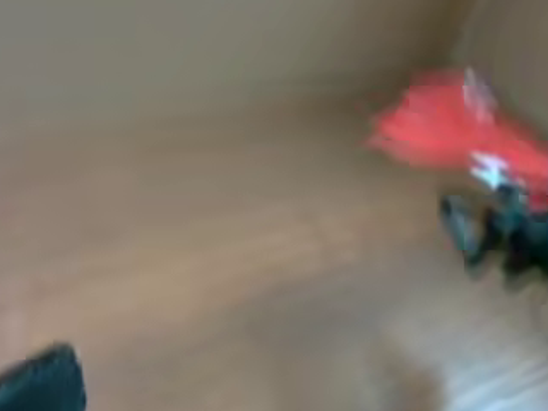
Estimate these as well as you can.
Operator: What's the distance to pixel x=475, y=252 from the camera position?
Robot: 46.5 cm
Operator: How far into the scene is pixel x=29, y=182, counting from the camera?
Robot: 75.0 cm
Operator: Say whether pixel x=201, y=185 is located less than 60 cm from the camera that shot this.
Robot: No
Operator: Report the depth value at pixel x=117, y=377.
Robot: 55.2 cm
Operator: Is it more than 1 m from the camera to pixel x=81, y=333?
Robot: No
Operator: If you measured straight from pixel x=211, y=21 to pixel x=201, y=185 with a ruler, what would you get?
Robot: 26.1 cm
